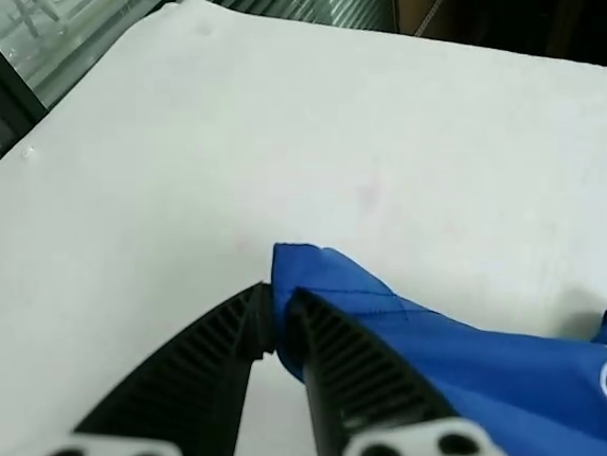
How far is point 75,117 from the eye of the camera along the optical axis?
15.93 inches

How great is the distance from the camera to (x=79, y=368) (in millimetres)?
278

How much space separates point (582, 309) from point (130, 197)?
0.29 meters

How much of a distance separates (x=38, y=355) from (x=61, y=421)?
0.151 feet

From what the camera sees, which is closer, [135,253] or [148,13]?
[135,253]

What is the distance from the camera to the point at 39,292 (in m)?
0.31

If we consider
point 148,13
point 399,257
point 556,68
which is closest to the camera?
point 399,257

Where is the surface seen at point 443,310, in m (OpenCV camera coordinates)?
(0.076, 0.045, 0.262)

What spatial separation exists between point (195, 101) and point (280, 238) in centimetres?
15.8

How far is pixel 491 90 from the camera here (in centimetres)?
34.3

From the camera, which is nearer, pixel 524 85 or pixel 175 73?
pixel 524 85

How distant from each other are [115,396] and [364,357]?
1.92 inches

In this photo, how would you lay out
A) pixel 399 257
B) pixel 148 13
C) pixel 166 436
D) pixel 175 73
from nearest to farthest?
1. pixel 166 436
2. pixel 399 257
3. pixel 175 73
4. pixel 148 13

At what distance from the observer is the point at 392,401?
0.09m

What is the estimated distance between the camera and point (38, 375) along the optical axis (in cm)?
28.0

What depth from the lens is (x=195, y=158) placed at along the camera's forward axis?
356 mm

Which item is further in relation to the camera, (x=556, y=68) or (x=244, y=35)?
(x=244, y=35)

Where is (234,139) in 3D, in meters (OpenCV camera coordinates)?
(-0.052, -0.067, 0.360)

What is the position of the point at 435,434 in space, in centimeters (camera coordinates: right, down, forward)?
(2.1, 3.3, 7.7)

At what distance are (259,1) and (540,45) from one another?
2.952ft

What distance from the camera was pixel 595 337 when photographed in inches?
8.88

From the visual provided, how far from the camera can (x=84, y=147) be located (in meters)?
0.38

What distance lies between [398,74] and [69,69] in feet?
1.02
